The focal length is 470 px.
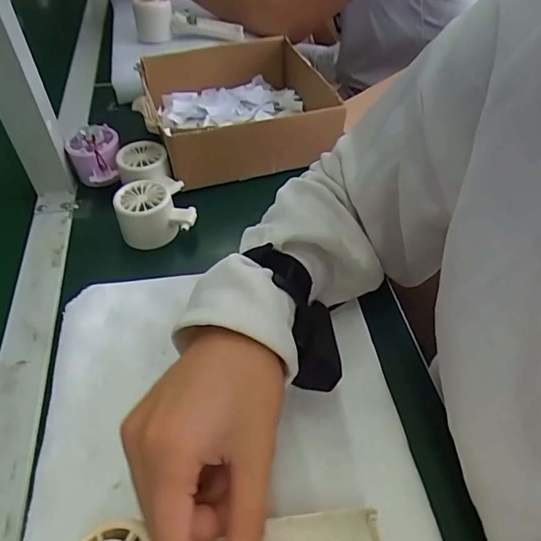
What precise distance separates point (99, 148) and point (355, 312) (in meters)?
0.316

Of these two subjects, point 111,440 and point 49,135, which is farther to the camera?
point 49,135

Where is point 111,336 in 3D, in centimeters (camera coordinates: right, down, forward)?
(-13.1, 5.4, 39.1)

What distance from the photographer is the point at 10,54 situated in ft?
1.360

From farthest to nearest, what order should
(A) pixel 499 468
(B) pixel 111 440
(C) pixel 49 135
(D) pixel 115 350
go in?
1. (C) pixel 49 135
2. (D) pixel 115 350
3. (B) pixel 111 440
4. (A) pixel 499 468

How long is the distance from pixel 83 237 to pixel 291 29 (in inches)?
17.16

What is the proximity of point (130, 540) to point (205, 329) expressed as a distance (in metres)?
0.110

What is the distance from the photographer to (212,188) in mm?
535

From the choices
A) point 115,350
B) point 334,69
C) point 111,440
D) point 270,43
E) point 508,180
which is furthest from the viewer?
point 334,69

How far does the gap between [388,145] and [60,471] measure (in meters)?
0.311

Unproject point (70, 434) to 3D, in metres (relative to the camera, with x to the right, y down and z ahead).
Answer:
(-0.143, 0.117, 0.338)

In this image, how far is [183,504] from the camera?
0.210 m

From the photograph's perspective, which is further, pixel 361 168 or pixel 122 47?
pixel 122 47

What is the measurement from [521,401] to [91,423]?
0.925 ft

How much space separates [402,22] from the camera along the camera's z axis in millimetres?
866

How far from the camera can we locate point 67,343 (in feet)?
1.272

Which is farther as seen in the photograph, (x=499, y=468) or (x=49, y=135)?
(x=49, y=135)

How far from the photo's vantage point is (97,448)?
1.090 feet

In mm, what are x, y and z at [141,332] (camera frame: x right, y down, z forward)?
(-107, 52, 393)

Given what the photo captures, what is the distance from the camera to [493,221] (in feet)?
0.750

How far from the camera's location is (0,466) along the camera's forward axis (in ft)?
1.079

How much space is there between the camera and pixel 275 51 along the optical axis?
0.647 meters

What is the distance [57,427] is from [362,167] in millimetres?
291
